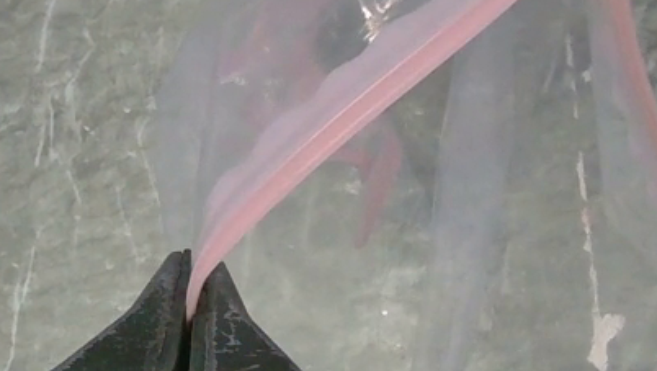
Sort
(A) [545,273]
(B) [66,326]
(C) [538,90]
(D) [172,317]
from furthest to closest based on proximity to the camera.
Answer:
(B) [66,326] → (A) [545,273] → (C) [538,90] → (D) [172,317]

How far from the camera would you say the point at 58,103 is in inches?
15.23

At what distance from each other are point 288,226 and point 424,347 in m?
0.096

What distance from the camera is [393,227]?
0.377 metres

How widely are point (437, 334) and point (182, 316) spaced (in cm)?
29.5

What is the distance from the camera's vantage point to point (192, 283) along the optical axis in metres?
0.121

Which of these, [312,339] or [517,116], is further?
[312,339]

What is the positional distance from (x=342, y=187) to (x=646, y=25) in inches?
6.38

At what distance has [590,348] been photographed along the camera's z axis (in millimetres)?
377

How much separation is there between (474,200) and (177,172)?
6.20 inches

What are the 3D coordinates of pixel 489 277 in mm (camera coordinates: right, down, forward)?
(81, 47, 377)

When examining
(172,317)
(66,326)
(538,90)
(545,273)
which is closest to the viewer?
(172,317)

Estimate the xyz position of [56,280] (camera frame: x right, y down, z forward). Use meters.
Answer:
(-0.162, 0.057, 0.402)

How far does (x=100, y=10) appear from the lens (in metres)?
0.377

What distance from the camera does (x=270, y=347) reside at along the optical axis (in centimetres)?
9.4

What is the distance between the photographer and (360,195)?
377 millimetres

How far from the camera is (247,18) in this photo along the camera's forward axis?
351mm

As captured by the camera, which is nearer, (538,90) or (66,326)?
(538,90)

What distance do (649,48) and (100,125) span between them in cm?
28.2

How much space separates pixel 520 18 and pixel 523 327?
0.510 feet

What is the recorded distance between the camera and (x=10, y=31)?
0.384 m

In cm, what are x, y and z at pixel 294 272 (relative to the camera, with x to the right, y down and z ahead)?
(-2.0, 4.7, 38.7)

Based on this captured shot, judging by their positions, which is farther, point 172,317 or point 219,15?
point 219,15
